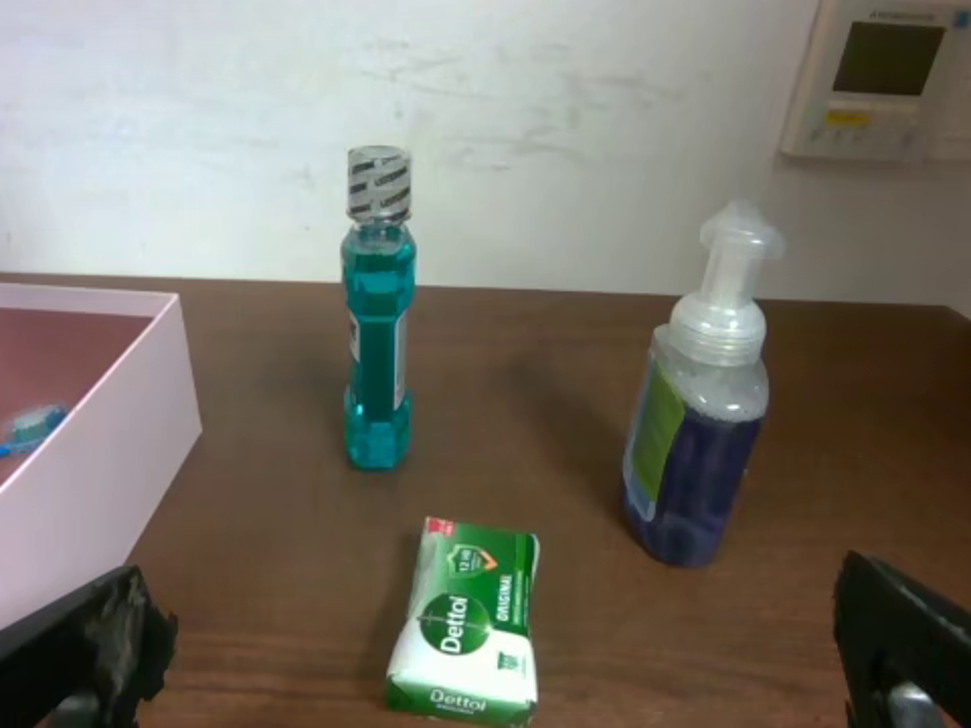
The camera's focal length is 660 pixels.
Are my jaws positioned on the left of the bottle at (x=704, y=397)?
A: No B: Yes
B: Yes
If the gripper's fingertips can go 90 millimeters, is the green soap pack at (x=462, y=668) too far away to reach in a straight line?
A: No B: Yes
B: Yes
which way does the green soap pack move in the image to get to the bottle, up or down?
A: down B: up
B: up
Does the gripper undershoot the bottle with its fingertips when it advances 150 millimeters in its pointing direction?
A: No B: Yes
B: Yes
